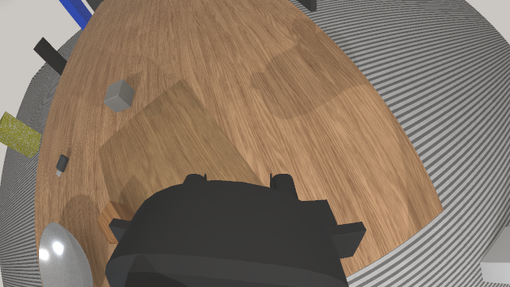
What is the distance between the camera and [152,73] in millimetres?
387

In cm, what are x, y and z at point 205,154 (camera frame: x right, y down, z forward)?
(-7.0, 1.5, 28.7)

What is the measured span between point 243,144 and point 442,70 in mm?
1723

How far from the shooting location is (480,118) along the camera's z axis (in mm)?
817

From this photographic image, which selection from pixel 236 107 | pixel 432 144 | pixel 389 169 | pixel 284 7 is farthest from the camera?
pixel 432 144

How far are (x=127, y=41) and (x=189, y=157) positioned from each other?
0.484 m

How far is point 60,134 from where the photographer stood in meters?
0.390

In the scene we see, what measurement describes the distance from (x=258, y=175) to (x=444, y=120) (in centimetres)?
134.6

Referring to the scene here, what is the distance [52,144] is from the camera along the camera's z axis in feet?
1.263

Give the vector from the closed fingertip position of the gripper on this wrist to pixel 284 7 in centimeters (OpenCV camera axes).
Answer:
(8.2, -35.3, 29.6)

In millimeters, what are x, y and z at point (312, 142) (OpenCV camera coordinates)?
(78, -2, 269)

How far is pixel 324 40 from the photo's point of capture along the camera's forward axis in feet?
1.132

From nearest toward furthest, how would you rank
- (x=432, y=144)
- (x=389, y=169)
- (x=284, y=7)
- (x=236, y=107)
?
1. (x=389, y=169)
2. (x=236, y=107)
3. (x=284, y=7)
4. (x=432, y=144)

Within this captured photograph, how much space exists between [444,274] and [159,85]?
143.2 cm

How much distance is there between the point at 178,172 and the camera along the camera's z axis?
11.10 inches

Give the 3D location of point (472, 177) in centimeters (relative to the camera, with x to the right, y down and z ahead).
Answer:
(130.7, 20.4, 71.0)

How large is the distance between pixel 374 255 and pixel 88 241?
463 mm

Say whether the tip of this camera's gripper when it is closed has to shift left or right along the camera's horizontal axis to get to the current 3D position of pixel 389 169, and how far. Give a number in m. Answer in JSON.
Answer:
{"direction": "right", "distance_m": 0.193}

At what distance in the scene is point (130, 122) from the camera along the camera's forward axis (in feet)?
1.114

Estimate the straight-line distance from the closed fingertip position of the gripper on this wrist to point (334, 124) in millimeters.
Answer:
205

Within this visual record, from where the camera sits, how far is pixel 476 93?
89.2 cm

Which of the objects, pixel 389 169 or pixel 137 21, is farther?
pixel 137 21

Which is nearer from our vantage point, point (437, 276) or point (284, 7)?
point (284, 7)

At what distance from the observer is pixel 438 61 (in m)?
1.055

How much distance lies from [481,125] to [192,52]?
1.807m

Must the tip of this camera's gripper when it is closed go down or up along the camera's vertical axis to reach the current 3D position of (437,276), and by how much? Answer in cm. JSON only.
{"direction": "down", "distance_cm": 65.0}

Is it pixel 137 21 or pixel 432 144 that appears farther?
pixel 432 144
